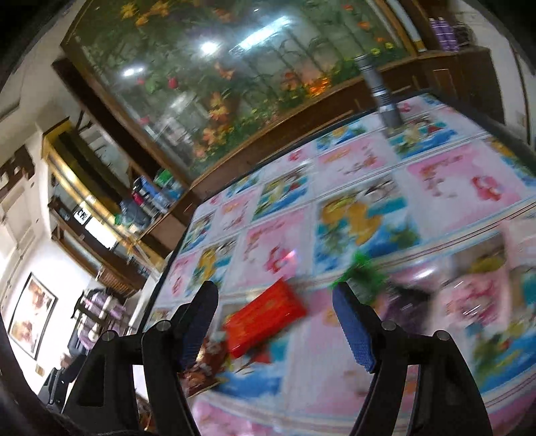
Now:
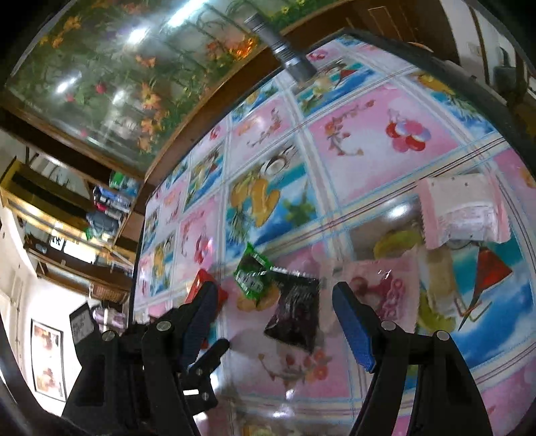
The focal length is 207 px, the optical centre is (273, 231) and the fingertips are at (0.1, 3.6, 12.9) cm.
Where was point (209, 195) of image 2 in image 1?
[291, 209]
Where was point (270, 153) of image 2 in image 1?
[368, 183]
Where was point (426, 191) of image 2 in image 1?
[506, 228]
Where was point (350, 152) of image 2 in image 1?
[445, 194]
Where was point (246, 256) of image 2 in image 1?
[352, 269]
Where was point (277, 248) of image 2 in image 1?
[385, 264]
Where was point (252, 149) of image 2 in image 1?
[344, 176]
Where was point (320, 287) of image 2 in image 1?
[430, 299]
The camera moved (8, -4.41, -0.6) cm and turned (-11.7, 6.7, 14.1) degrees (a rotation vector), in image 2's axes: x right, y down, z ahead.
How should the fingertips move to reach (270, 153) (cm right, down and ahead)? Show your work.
Same point in image 1: (368, 183)
Lens distortion: too large to triangulate
Depth by eye ≈ 26.1 cm
Right of the camera ≈ -0.4 cm
Down from the camera ≈ -10.3 cm
From the fingertips = (right, down, depth) - fingertips = (-0.4, -10.3, 26.1) - (0.1, 3.6, 12.9) = (-0.5, -13.9, 13.2) cm
Between the fingers? no
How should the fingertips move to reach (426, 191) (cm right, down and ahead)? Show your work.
Same point in image 1: (506, 228)
Lens distortion: too large to triangulate
Depth by eye ≈ 11.1 cm
Right of the camera ≈ 10.5 cm
Down from the camera ≈ -2.7 cm
From the fingertips = (right, down, depth) - fingertips = (10.5, -2.7, 11.1) - (0.1, 3.6, 12.9) = (10.4, -6.3, -1.8) cm
Between the fingers? no
